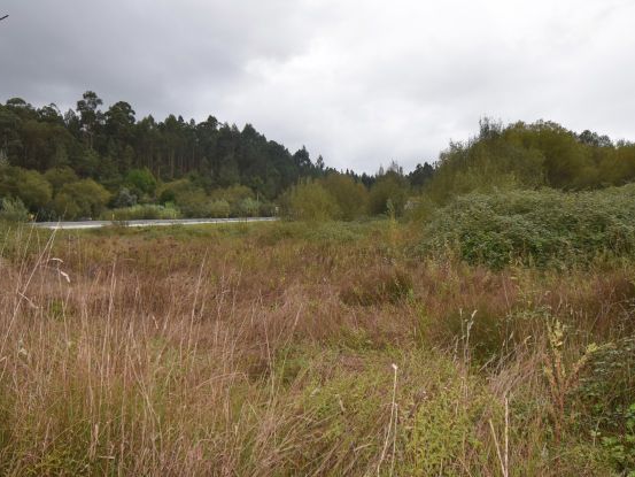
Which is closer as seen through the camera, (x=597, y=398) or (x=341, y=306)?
(x=597, y=398)

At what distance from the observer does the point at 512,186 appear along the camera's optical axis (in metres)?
14.0

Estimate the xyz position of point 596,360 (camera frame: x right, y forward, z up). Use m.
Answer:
(2.04, 3.20, -0.89)

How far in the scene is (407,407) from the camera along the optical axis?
7.09 ft

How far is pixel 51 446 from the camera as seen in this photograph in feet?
5.54

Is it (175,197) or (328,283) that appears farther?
(175,197)

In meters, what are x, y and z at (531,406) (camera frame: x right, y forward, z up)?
(1.28, 2.65, -1.00)

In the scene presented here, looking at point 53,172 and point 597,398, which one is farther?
point 53,172

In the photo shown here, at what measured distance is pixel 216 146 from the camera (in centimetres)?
7735

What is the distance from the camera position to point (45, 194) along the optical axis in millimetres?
33098

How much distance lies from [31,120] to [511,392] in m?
59.2

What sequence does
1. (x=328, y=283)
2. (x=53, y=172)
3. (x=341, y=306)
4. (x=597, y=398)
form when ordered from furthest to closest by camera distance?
(x=53, y=172) → (x=328, y=283) → (x=341, y=306) → (x=597, y=398)

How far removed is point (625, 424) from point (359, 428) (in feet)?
5.28

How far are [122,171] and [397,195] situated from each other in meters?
38.3

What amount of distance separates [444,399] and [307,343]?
2116 mm

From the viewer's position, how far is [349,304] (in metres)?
6.06

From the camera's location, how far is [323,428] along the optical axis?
7.55ft

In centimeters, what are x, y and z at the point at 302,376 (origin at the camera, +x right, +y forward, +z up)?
(-9, 287, -87)

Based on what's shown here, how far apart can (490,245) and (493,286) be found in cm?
333

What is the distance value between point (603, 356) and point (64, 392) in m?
3.38

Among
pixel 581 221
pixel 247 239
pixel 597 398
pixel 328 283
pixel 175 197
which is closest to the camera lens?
pixel 597 398

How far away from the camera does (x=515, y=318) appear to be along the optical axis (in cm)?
385

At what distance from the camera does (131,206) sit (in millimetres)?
40579
